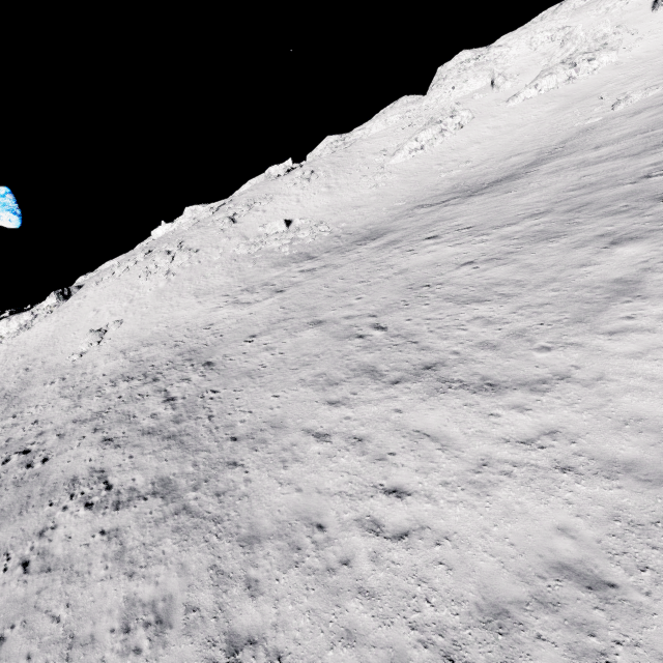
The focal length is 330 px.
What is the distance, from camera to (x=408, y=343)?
13.6m

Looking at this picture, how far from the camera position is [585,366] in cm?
966

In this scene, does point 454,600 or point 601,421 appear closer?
point 454,600

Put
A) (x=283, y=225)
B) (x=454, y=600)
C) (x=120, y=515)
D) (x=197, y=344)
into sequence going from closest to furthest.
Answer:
(x=454, y=600) < (x=120, y=515) < (x=197, y=344) < (x=283, y=225)

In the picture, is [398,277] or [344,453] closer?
[344,453]

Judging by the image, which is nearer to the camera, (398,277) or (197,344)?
(398,277)

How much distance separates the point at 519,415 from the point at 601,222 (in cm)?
1181

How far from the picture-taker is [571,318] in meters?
11.3

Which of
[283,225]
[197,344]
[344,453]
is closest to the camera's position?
[344,453]

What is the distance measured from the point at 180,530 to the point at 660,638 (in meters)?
10.7

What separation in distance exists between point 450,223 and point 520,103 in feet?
101

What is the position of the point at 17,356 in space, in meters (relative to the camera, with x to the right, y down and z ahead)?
(-34.26, 2.77, 36.12)

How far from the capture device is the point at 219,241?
128 feet

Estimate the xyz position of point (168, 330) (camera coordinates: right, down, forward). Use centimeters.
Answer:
(-1364, -4, 2772)

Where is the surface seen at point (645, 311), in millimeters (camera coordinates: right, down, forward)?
(9788, -629, 10320)

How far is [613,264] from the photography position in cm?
1251

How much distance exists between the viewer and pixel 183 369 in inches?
758

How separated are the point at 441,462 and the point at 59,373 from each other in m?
33.0

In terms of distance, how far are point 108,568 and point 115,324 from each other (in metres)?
28.4

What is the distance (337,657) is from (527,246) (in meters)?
17.0

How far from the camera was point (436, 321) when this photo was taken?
1415 cm

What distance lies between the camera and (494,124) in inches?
1567

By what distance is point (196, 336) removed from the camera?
23.7m
